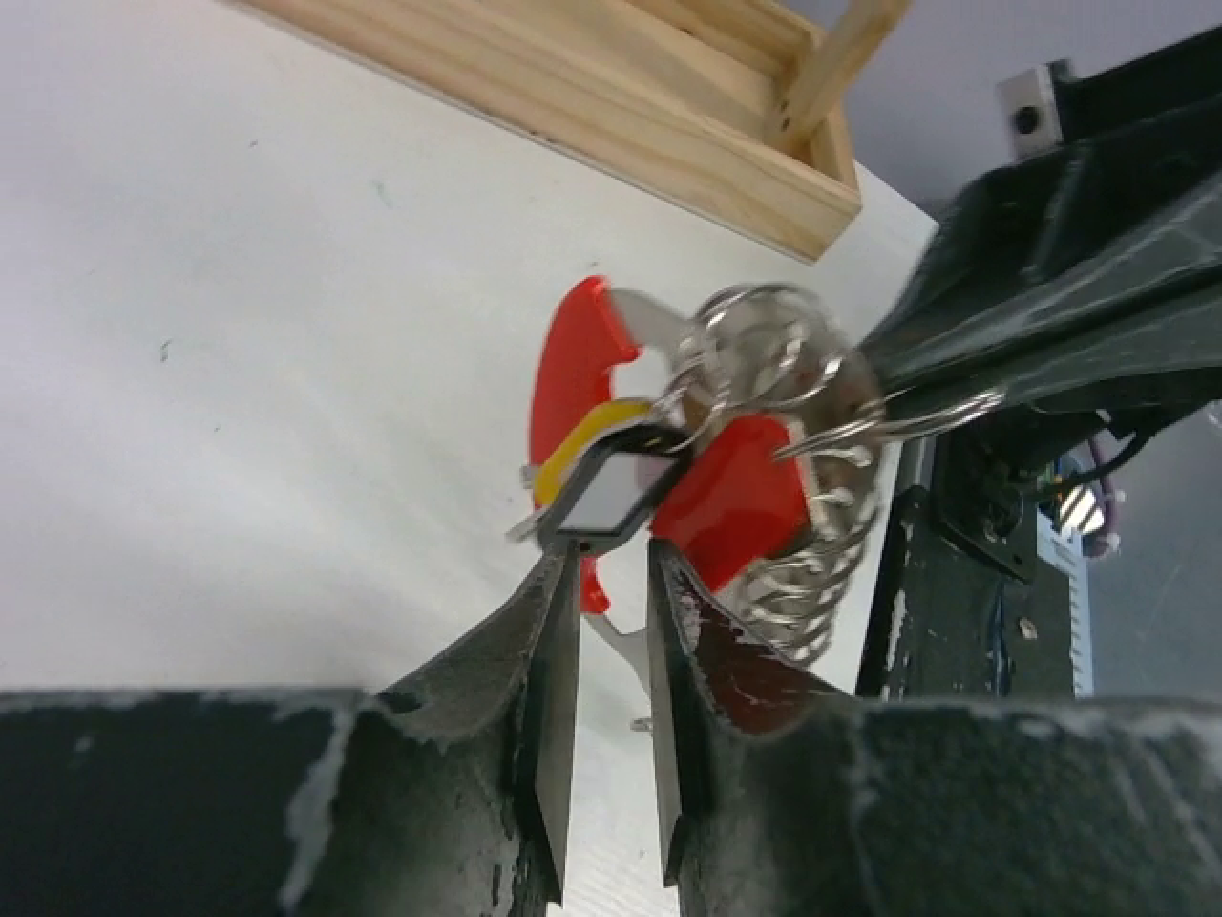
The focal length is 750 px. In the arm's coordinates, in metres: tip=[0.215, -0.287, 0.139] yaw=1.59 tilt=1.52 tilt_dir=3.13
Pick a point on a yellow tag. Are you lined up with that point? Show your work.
Yellow tag: at (621, 419)
Spot straight below the gripper: (610, 553)
Gap right in the picture ≈ -0.010 m
Gap up in the picture ≈ 0.009 m
Picture right, in the arm's axes = (cos(yaw), sin(yaw)) = (cos(1.59), sin(1.59)) = (-0.019, 1.000)
Picture up, in the arm's axes = (-sin(yaw), cos(yaw)) = (-1.000, -0.019)
Move = gap right * picture right + gap up * picture up = -0.010 * (-0.019, 1.000) + 0.009 * (-1.000, -0.019) = (-0.009, -0.010) m
Target = tip + move = (0.215, -0.287) + (-0.009, -0.010) = (0.206, -0.297) m
Length of the move = sqrt((-0.009)^2 + (-0.010)^2) = 0.013 m
Lined up (within 0.02 m)? 0.013 < 0.02, so yes
